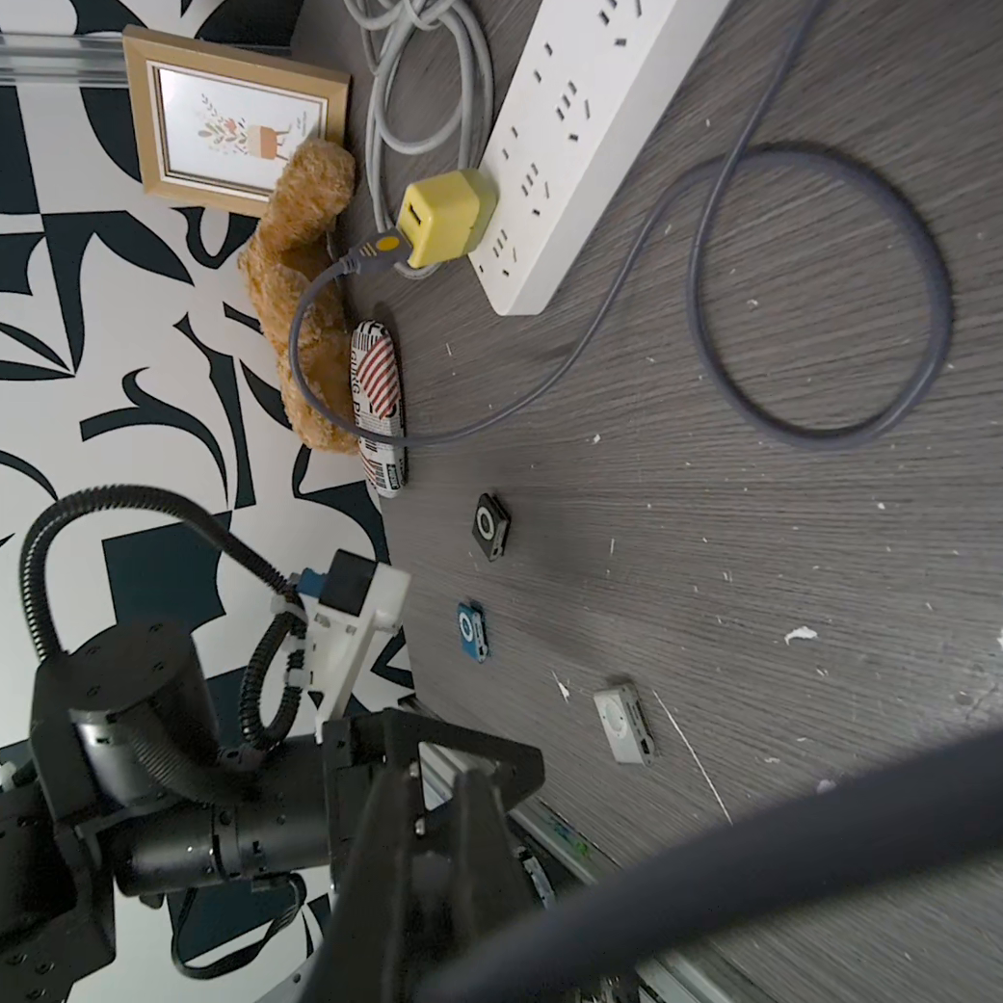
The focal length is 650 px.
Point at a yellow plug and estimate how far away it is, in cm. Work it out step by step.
Position in the image: (448, 202)
Opposite edges: (398, 230), (494, 203)
Size in the image = sqrt((494 - 398)^2 + (230 - 203)^2) = 100 px
Actual size: about 5.3 cm
Distance = focal length * actual size / size in the image = 650 * 5.3 / 100 = 34.5 cm
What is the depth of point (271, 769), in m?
0.32
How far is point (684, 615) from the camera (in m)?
0.32
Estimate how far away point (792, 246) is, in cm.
23.7
